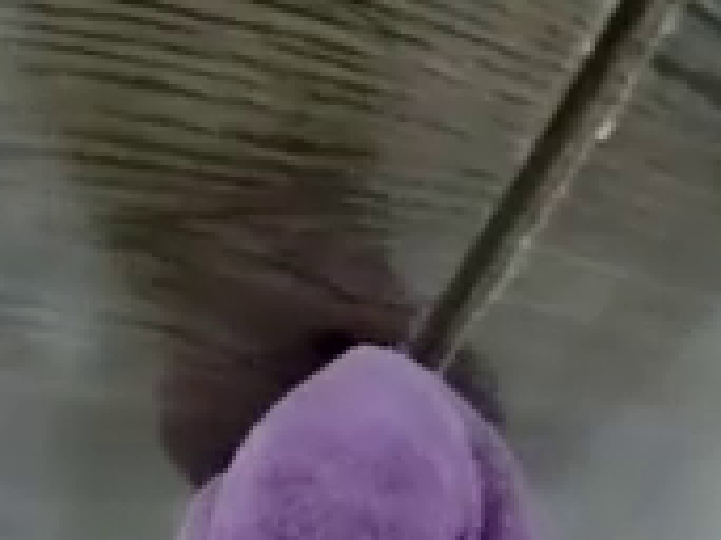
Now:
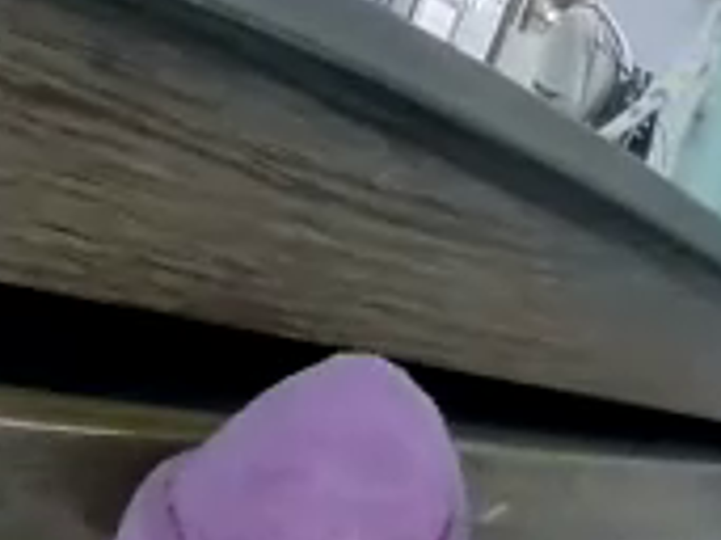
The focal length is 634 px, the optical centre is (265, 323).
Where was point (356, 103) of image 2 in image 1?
moved
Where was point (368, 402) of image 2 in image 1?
moved
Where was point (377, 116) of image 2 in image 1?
moved
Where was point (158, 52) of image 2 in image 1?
moved
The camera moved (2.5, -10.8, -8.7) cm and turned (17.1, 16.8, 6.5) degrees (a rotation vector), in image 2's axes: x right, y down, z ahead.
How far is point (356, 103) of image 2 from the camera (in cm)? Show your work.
In image 1: it moved, so can't triangulate
Depth ≈ 11.1 cm
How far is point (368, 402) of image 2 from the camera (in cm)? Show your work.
In image 1: it moved, so can't triangulate
Depth ≈ 10.0 cm
